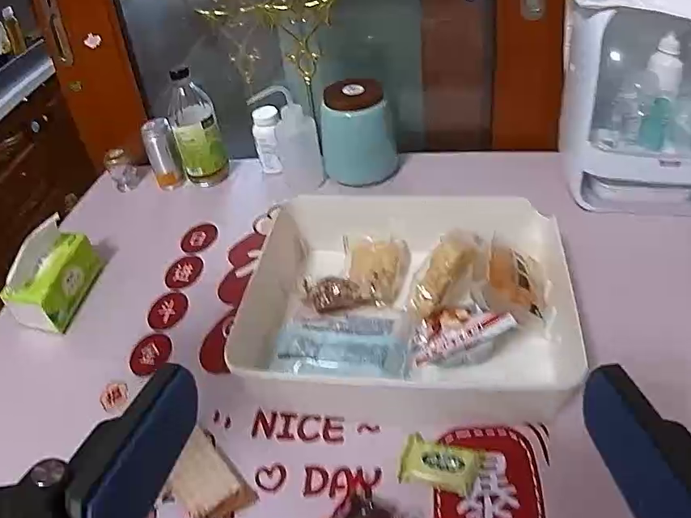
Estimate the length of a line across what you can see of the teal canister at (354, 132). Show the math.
True span ≈ 10.2 cm
Endpoints: (321, 136), (393, 128)
Span in the image = √((393 − 321)² + (136 − 128)²) = 72 px
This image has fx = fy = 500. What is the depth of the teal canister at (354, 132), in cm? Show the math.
Depth = focal length × true span ÷ span in the image = 500 × 10.2 ÷ 72 = 70.8 cm
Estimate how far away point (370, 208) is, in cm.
57.6
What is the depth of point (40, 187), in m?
1.43
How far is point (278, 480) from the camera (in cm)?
40.3
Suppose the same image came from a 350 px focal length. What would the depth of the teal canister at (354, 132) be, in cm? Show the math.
Depth = focal length × true span ÷ span in the image = 350 × 10.2 ÷ 72 = 49.6 cm
